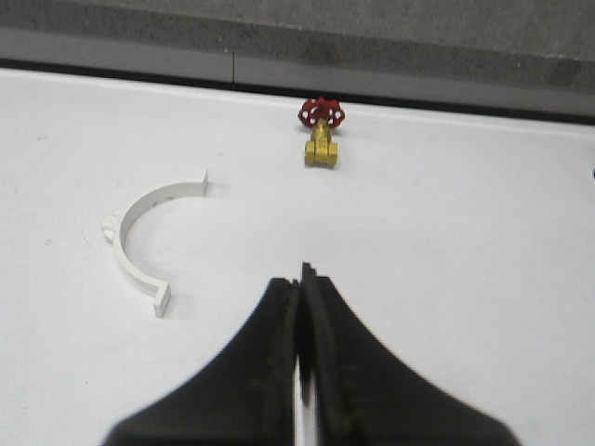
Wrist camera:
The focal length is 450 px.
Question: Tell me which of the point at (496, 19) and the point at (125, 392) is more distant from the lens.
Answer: Between the point at (496, 19) and the point at (125, 392), the object deeper in the scene is the point at (496, 19).

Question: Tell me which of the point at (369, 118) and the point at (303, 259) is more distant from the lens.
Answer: Between the point at (369, 118) and the point at (303, 259), the object deeper in the scene is the point at (369, 118).

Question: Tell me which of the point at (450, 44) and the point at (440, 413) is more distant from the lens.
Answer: Between the point at (450, 44) and the point at (440, 413), the object deeper in the scene is the point at (450, 44).

